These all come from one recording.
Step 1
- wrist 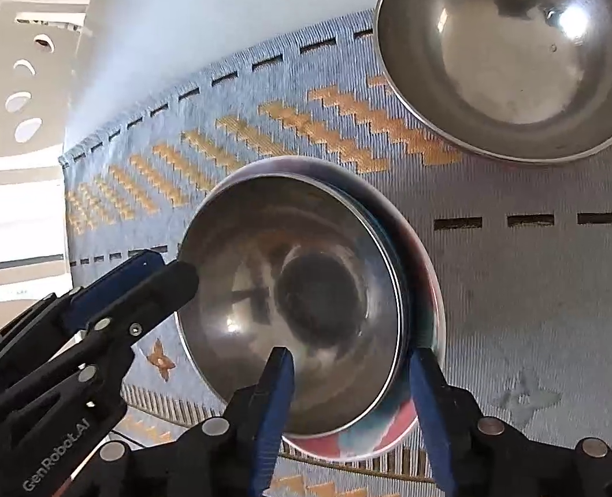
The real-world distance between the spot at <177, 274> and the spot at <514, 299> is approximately 15.2 centimeters.
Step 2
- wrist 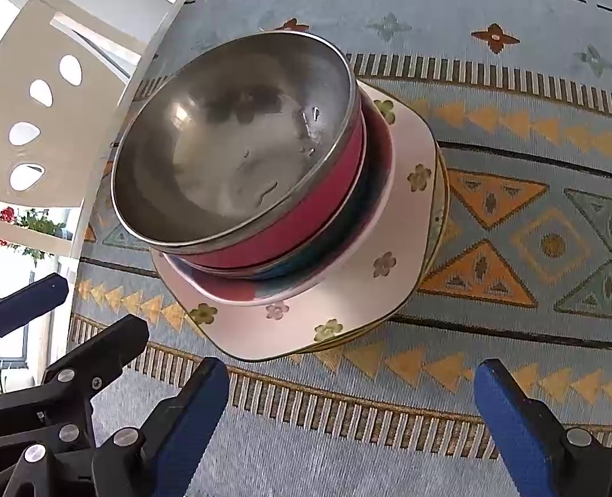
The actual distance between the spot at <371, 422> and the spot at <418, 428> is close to 3.2 centimeters.
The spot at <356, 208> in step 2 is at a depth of 14.8 centimeters.
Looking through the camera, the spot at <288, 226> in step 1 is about 15.6 centimeters away.
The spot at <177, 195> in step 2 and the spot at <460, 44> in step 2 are 25.9 centimeters apart.
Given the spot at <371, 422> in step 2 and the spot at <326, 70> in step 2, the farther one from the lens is the spot at <371, 422> in step 2.
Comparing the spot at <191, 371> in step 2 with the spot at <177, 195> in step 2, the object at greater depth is the spot at <191, 371> in step 2.
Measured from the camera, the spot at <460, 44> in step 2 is 25.1 centimeters away.
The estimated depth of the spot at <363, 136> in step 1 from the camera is 18.2 centimeters.
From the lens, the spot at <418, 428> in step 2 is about 20.2 centimeters away.
